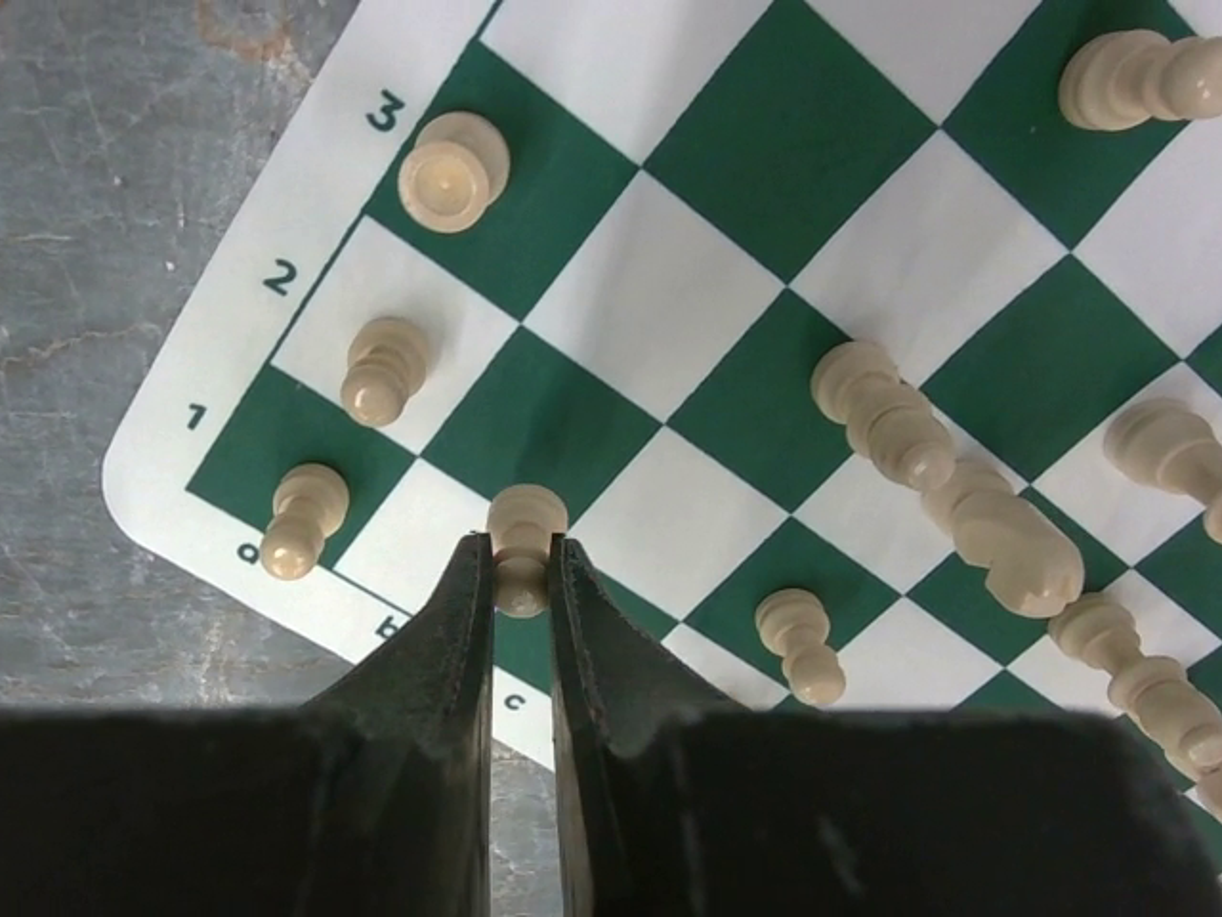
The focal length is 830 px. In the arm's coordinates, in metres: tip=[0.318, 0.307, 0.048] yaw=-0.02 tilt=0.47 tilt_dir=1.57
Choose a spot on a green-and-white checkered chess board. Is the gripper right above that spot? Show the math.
Green-and-white checkered chess board: at (804, 172)
Where the gripper would land: (525, 514)
Error right in the image ≈ 0.052 m
Error up in the image ≈ 0.063 m
Image right, in the arm's axes = (cos(yaw), sin(yaw)) = (cos(-0.02), sin(-0.02)) = (1.000, -0.020)
Image up, in the arm's axes = (-sin(yaw), cos(yaw)) = (0.020, 1.000)
Move = error right * image right + error up * image up = 0.052 * (1.000, -0.020) + 0.063 * (0.020, 1.000) = (0.053, 0.062) m
New position = tip + move = (0.318, 0.307) + (0.053, 0.062) = (0.371, 0.369) m
Distance to move = sqrt(0.053^2 + 0.062^2) = 0.082 m
Lined up (within 0.02 m)? 0.082 >= 0.02, so no
